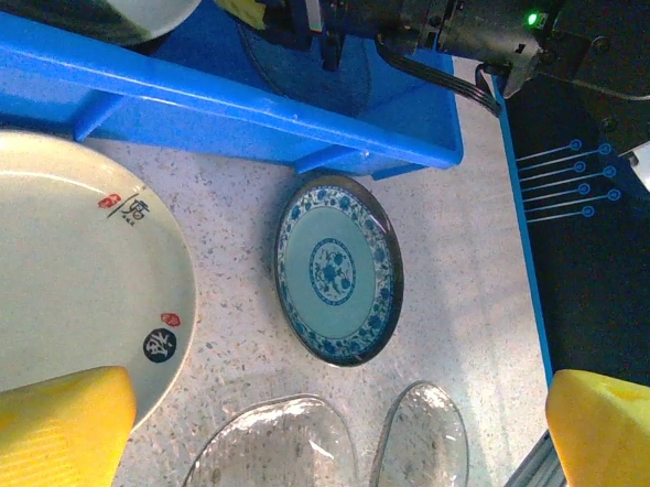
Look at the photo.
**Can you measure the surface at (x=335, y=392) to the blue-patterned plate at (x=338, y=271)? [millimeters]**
Best guess: 95 mm.

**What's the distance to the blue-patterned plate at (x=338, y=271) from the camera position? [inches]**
Estimated at 13.9 in.

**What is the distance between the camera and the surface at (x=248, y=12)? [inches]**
About 9.4 in.

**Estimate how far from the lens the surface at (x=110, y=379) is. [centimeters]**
The depth is 8.7 cm.

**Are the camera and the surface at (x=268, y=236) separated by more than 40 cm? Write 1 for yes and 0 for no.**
0

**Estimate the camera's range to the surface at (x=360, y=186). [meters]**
Close to 0.366 m.

